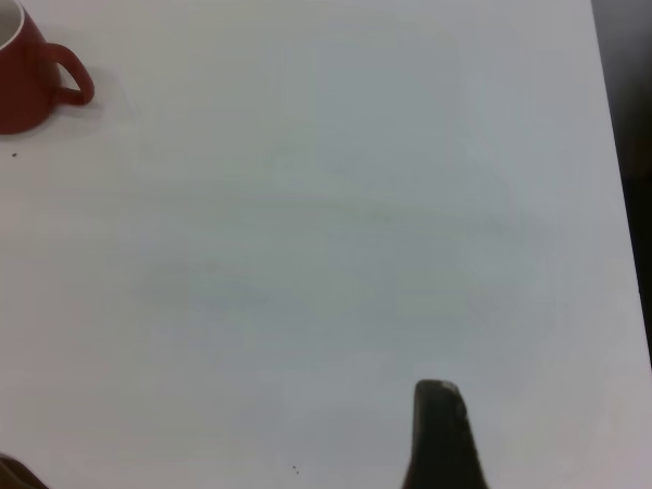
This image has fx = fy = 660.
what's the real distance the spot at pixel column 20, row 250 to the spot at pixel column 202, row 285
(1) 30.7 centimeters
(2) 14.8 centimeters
2
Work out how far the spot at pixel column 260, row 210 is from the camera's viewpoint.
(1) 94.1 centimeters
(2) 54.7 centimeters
2
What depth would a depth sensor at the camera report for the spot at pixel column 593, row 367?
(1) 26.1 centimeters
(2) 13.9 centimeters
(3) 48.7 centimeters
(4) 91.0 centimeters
3
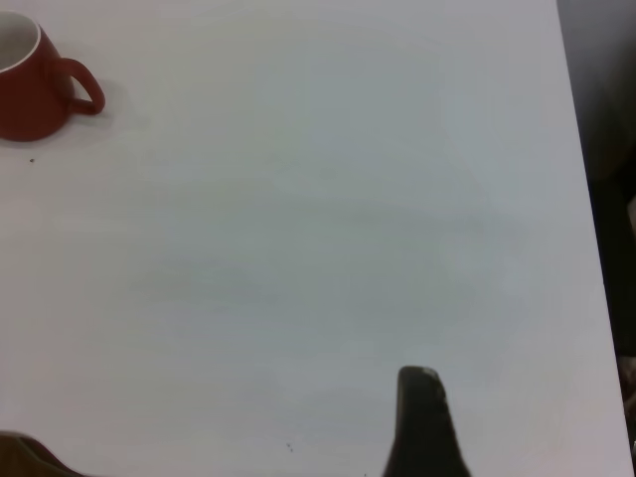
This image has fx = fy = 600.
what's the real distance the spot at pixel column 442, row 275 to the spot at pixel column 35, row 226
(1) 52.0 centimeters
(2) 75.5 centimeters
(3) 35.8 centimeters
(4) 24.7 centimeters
3
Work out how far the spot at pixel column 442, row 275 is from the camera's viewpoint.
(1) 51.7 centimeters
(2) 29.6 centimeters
1
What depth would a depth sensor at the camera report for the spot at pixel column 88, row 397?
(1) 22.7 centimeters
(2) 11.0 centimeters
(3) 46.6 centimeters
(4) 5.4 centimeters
3
